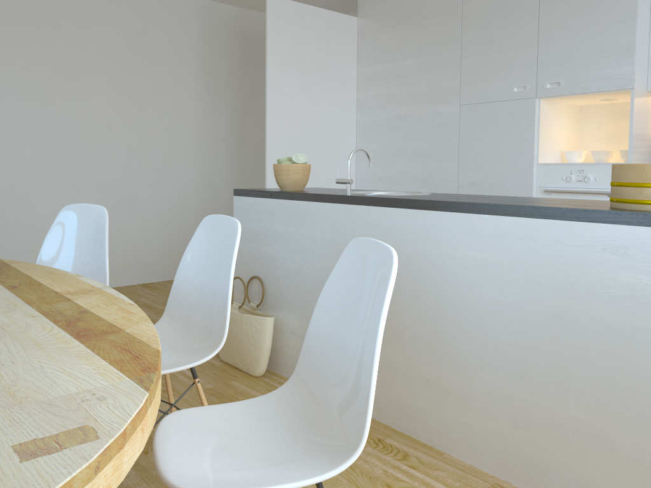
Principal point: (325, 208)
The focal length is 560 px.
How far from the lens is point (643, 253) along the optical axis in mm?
1570

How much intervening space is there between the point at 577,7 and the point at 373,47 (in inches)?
69.2

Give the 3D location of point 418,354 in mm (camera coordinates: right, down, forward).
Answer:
(362, 574, 2205)

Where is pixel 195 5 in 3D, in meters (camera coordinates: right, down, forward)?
(-1.24, -1.94, 5.38)

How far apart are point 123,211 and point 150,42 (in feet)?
5.10

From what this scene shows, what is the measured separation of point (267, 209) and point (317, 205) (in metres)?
0.41

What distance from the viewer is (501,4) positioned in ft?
12.7

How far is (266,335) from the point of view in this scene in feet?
9.23

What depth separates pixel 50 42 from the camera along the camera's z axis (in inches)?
180

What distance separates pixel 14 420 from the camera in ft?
2.42

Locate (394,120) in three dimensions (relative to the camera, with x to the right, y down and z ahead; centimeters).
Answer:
(57, -73, 465)

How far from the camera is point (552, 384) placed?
1789mm

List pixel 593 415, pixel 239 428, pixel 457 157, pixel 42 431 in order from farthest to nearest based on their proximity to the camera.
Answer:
1. pixel 457 157
2. pixel 593 415
3. pixel 239 428
4. pixel 42 431

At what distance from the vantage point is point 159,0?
5154 millimetres

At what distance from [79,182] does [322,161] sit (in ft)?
6.80

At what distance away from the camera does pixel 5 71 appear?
4375mm

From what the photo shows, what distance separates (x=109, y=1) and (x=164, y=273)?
247 centimetres

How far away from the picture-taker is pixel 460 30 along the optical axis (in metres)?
4.13

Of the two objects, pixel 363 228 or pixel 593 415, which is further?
pixel 363 228

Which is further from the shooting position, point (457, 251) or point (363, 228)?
point (363, 228)

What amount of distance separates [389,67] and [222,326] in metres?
3.39

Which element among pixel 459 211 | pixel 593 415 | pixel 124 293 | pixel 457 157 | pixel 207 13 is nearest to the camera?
pixel 593 415

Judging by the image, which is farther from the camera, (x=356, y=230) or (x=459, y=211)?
(x=356, y=230)
